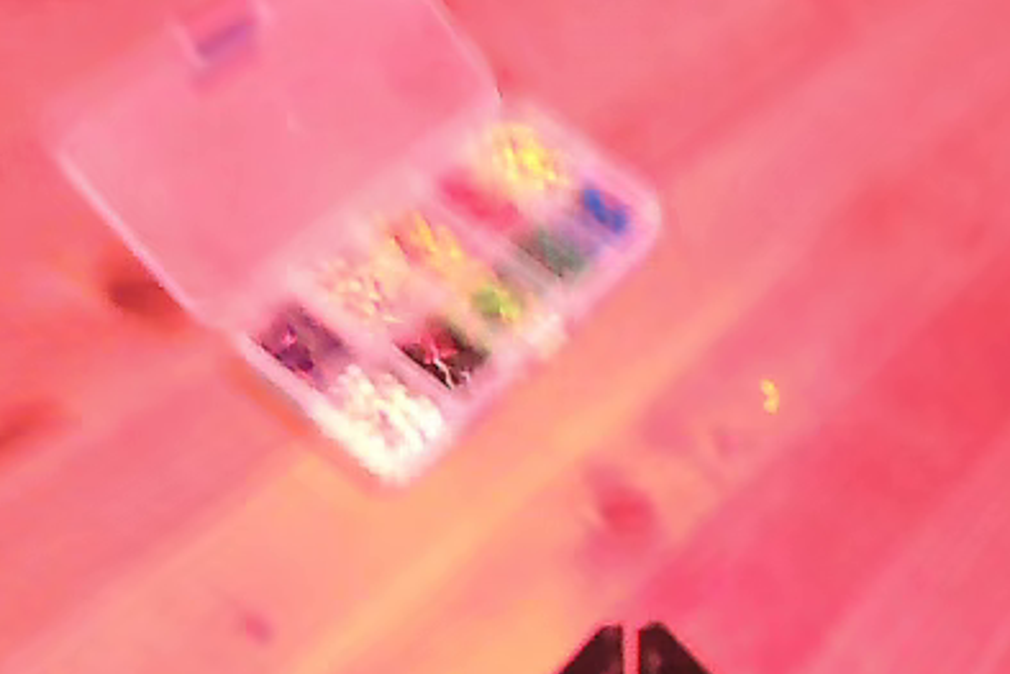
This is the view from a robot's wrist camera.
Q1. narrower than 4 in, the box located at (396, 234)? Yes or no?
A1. No.

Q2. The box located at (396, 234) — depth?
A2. 0.353 m.

